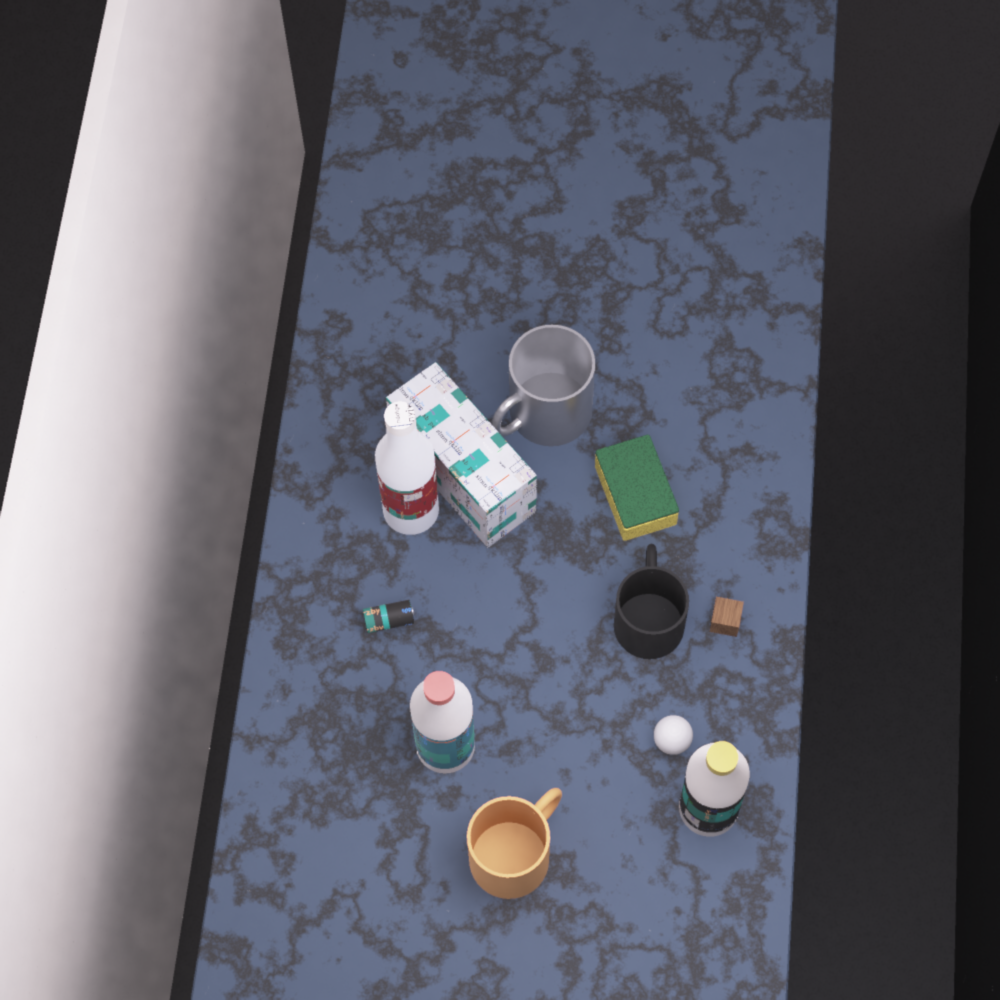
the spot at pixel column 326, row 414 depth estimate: 2.47 m
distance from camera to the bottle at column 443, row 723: 2.17 m
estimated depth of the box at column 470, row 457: 2.34 m
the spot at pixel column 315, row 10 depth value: 3.58 m
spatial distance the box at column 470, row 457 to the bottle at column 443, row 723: 0.31 m
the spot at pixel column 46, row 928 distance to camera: 2.23 m
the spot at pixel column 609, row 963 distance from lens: 2.22 m
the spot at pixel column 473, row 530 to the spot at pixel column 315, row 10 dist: 1.45 m
